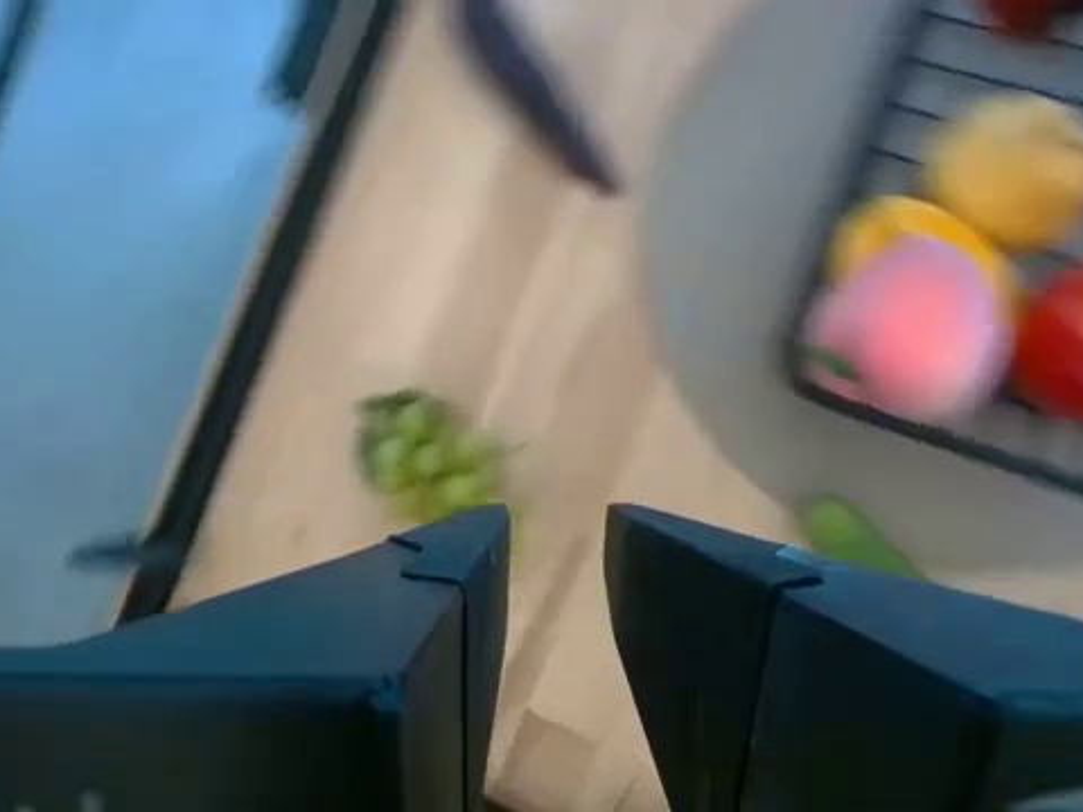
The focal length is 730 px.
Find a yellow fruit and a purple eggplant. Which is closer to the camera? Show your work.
Yellow fruit: pixel (1020, 172), depth ≈ 35.7 cm
Purple eggplant: pixel (520, 68), depth ≈ 43.9 cm
Compare the depths: 35.7 < 43.9
Closer to the camera: yellow fruit
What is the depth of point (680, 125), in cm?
44.7
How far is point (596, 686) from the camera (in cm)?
43.0
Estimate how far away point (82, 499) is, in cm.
143.6
